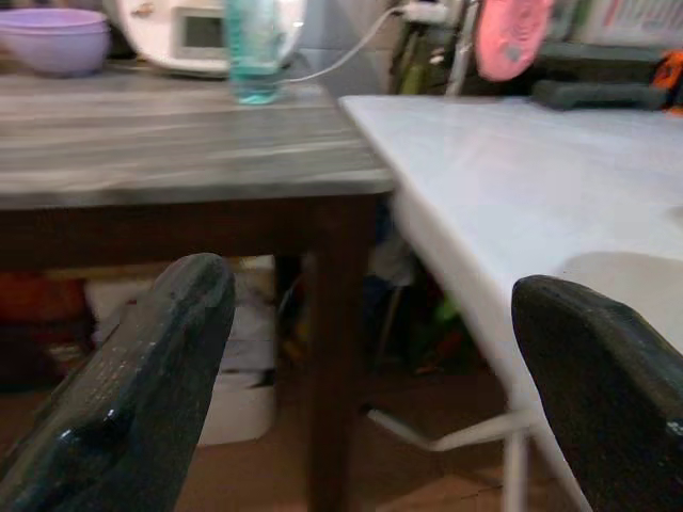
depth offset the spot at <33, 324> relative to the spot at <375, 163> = 49 centimetres.
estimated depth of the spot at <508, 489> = 57 centimetres.
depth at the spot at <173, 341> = 7 centimetres.
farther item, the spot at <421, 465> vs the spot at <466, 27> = The spot at <421, 465>.
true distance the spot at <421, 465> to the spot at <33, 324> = 86 centimetres.
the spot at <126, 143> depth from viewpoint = 42 centimetres.
